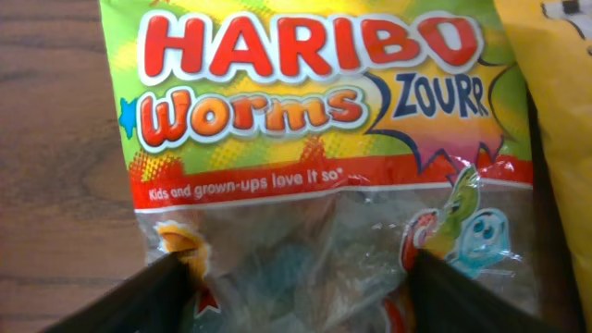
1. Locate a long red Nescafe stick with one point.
I can't see the long red Nescafe stick here.
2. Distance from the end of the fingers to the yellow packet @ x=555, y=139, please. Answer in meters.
approx. 0.092 m
